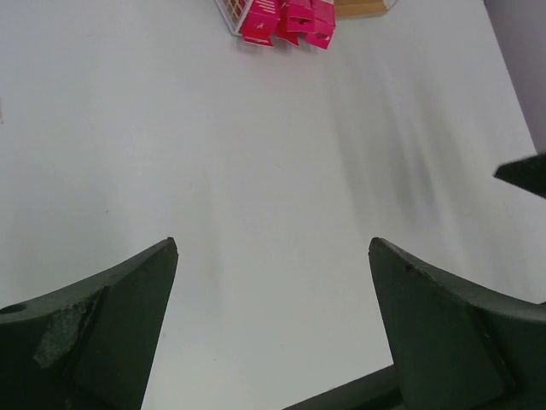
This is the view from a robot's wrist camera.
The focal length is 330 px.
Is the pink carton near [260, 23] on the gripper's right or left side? Left.
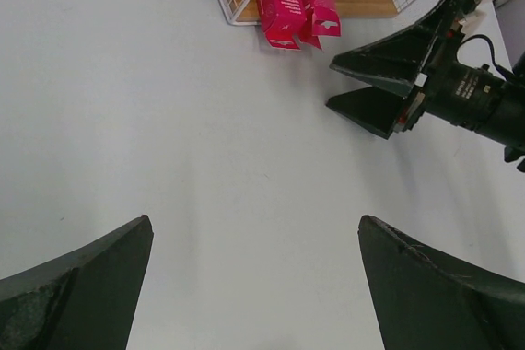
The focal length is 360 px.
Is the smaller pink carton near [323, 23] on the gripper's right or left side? Right.
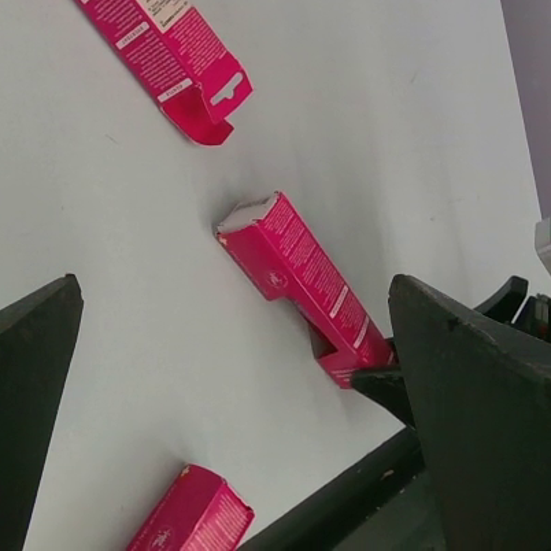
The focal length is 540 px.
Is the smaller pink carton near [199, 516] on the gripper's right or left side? Left.
